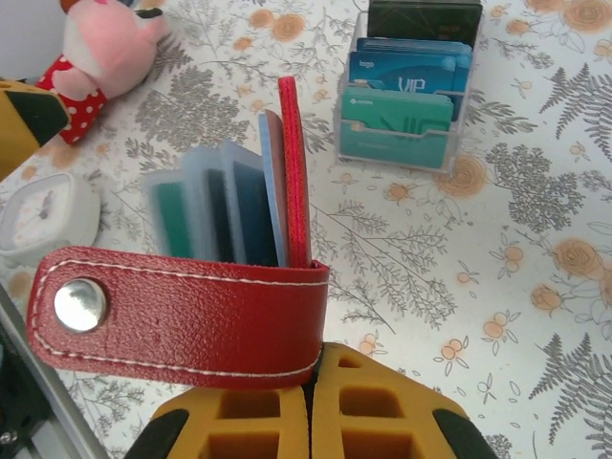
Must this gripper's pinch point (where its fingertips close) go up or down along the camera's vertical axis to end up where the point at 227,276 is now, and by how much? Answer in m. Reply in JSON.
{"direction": "up", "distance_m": 0.026}

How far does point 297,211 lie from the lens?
7.8 cm

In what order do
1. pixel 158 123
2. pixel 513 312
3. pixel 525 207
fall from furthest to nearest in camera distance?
pixel 158 123
pixel 525 207
pixel 513 312

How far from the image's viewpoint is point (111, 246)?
0.394 m

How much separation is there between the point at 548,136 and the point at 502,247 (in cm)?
10.6

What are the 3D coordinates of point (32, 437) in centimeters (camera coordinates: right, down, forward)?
(-25.4, 19.4, 34.7)

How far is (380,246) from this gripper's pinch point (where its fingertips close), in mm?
236

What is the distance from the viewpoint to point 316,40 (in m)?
0.411

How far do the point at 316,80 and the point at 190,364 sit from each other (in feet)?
1.235

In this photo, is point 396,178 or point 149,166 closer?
point 396,178

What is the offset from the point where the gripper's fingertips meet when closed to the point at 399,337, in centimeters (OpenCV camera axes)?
(7.1, 5.0, 20.0)

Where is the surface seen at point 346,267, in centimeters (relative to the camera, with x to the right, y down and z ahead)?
(3.4, 3.3, 32.2)

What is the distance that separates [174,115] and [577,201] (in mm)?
404

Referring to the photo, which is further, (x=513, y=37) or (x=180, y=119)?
(x=180, y=119)

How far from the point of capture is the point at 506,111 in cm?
33.0

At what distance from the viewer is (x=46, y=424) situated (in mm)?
348

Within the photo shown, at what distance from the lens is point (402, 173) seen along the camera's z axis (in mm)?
336

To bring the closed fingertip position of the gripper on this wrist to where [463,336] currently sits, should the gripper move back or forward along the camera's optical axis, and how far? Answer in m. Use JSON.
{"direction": "forward", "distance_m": 0.189}

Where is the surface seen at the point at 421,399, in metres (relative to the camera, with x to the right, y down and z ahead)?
(0.020, 0.030, 0.066)

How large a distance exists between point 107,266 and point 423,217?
0.944ft

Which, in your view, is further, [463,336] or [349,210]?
[349,210]

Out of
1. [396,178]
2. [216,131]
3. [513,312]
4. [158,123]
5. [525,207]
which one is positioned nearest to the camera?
[513,312]

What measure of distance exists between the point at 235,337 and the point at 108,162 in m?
0.440

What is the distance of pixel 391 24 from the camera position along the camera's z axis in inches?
12.12

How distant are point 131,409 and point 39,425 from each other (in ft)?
0.314

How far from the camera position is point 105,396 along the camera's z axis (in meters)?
0.341

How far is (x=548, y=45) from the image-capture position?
339 mm
